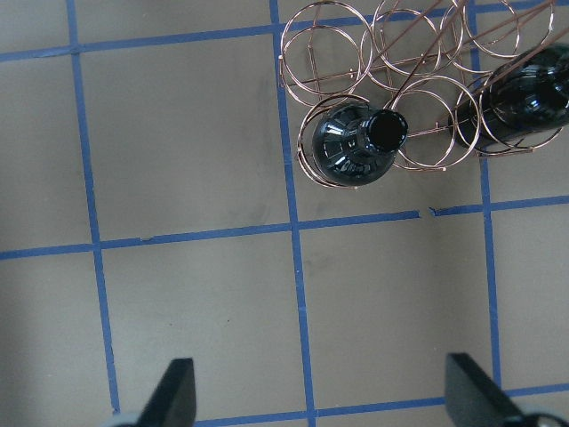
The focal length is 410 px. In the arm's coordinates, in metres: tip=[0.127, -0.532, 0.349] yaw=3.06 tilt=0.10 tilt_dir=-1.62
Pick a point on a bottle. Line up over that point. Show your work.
Bottle: at (358, 138)
Going straight down, the gripper lands at: (298, 261)
Offset right in the image ≈ 0.035 m
Offset up in the image ≈ 0.108 m
Image right, in the arm's axes = (cos(yaw), sin(yaw)) = (cos(3.06), sin(3.06)) = (-0.997, 0.082)
Image up, in the arm's axes = (-sin(yaw), cos(yaw)) = (-0.082, -0.997)
Move = offset right · image right + offset up · image up = 0.035 · (-0.997, 0.082) + 0.108 · (-0.082, -0.997) = (-0.044, -0.105) m
New position = tip + move = (0.127, -0.532) + (-0.044, -0.105) = (0.083, -0.637) m
Distance to move = √((-0.044)² + (-0.105)²) = 0.114 m
Already lined up (within 0.02 m)? 0.114 ≥ 0.02, so no
